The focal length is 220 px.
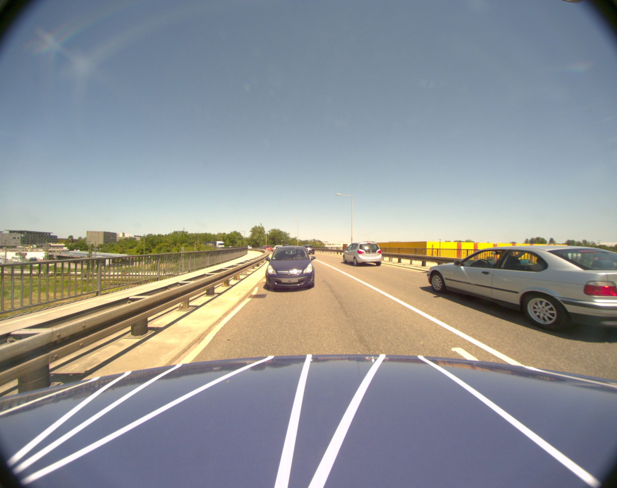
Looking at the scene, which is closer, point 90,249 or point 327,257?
point 327,257

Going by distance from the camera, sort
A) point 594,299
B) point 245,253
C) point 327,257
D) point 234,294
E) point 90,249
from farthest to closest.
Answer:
point 90,249 > point 245,253 > point 327,257 > point 234,294 > point 594,299

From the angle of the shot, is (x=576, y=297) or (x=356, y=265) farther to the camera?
(x=356, y=265)

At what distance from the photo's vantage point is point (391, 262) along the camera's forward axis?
16.1 metres

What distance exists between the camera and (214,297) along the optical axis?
21.0 ft

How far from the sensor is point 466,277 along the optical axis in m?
5.13

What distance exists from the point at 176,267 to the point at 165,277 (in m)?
0.85

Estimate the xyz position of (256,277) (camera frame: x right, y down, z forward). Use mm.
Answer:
(-2598, 1490, 10487)

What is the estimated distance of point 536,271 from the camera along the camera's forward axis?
3782mm

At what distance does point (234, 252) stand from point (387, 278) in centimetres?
1377

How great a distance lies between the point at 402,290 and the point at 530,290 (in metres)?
3.93

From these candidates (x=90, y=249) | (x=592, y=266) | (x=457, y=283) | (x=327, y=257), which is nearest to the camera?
(x=592, y=266)

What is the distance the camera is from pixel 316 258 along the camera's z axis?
2416 centimetres

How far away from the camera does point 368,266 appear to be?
15179 millimetres

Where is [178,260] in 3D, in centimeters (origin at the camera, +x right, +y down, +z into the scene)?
(-562, 60, 926)

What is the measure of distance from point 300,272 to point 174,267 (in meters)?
5.63

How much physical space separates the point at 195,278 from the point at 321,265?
8.84m

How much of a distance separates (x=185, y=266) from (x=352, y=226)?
25.5 meters

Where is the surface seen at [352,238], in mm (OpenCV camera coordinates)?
(6358, -1197, 32081)

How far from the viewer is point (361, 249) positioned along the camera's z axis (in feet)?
44.1

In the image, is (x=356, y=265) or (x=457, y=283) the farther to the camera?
(x=356, y=265)

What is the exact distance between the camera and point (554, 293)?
11.0 feet

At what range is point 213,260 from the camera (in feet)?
44.2
